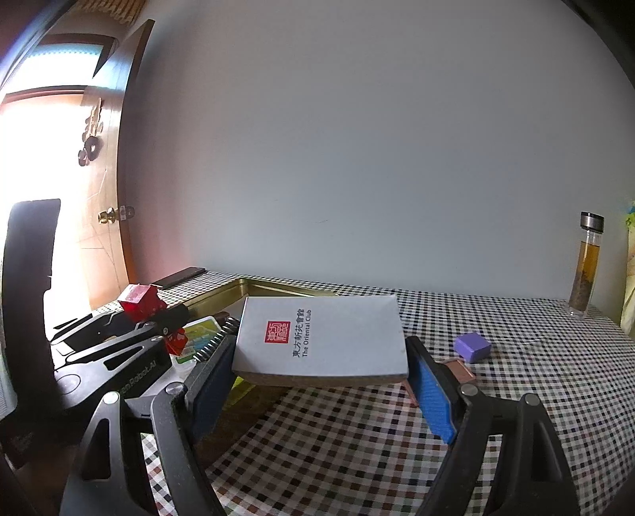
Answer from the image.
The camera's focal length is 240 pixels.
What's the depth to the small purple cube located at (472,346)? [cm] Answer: 24.3
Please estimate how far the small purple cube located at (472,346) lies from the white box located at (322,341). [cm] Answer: 24.1
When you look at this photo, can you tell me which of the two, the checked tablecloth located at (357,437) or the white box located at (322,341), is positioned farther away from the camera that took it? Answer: checked tablecloth
